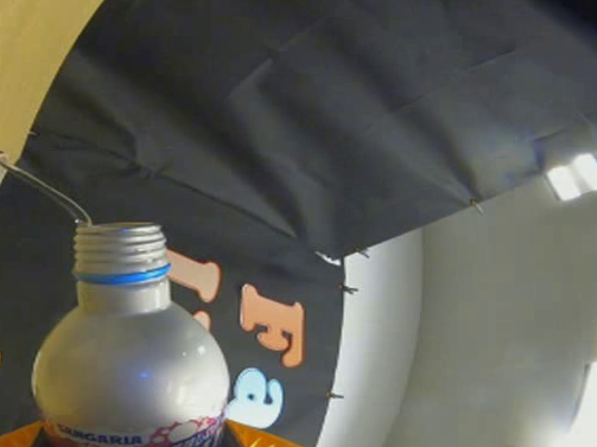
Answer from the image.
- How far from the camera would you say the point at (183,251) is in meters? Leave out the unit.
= 1.029
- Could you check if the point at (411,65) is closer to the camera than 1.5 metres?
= yes
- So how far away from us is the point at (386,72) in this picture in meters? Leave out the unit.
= 0.787
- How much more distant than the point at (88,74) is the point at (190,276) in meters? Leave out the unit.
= 0.313
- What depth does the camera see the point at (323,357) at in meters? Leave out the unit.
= 1.252
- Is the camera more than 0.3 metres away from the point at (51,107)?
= yes
